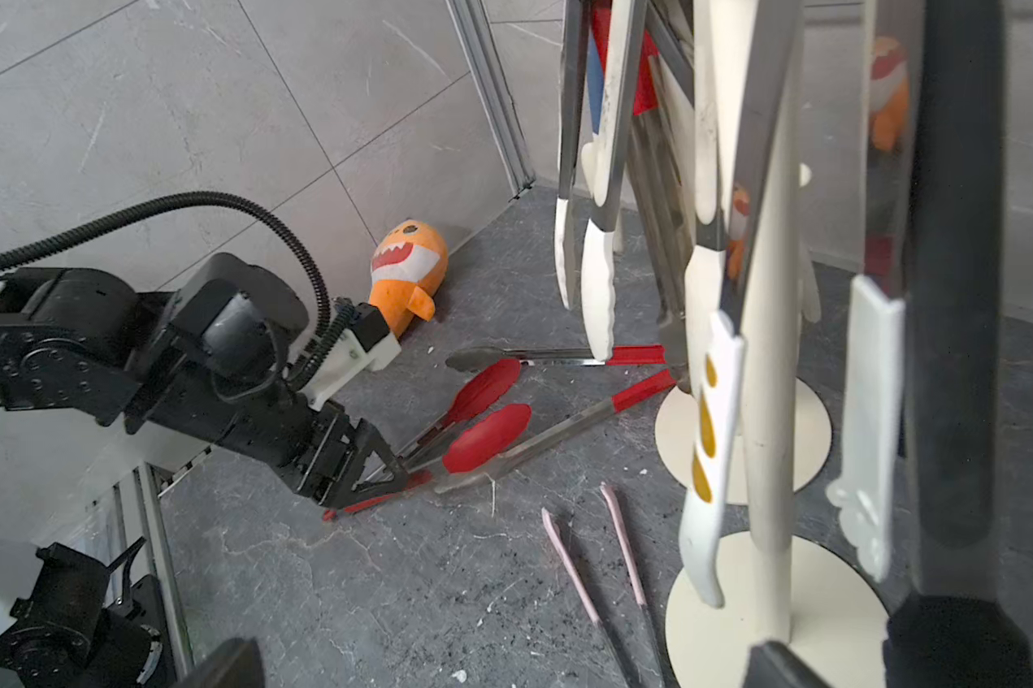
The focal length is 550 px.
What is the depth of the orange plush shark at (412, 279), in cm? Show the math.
Physical size ≈ 9.1 cm
Edge pixels: (371, 268), (437, 287)
Size in the image = √((437 − 371)² + (287 − 268)²) = 69 px
Distance = focal length × physical size ÷ size in the image = 550 × 9.1 ÷ 69 = 72.5 cm
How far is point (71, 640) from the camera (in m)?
0.458
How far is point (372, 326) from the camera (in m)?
0.441
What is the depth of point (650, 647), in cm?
38.8
